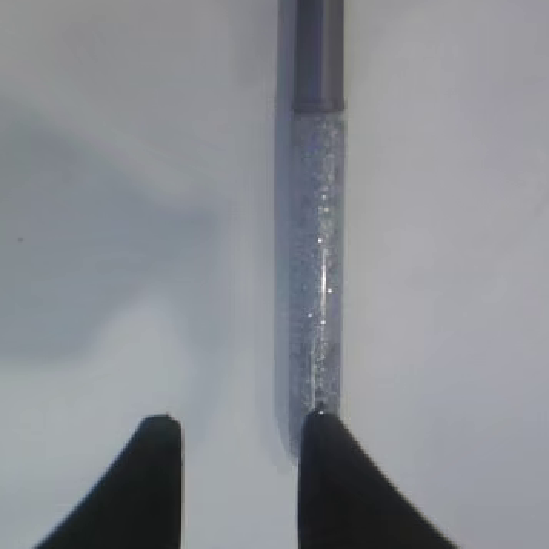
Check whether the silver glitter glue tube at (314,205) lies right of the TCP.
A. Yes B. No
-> A
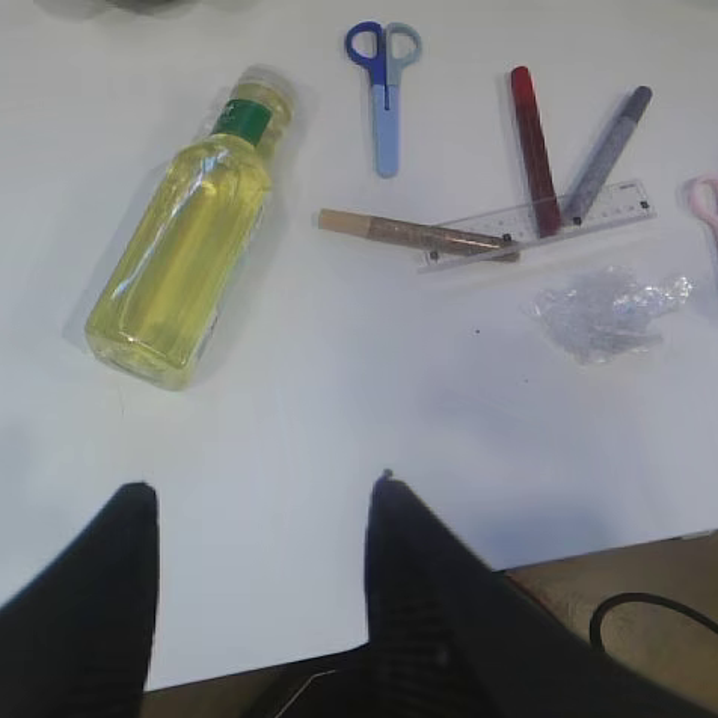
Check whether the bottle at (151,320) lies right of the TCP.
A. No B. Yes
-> A
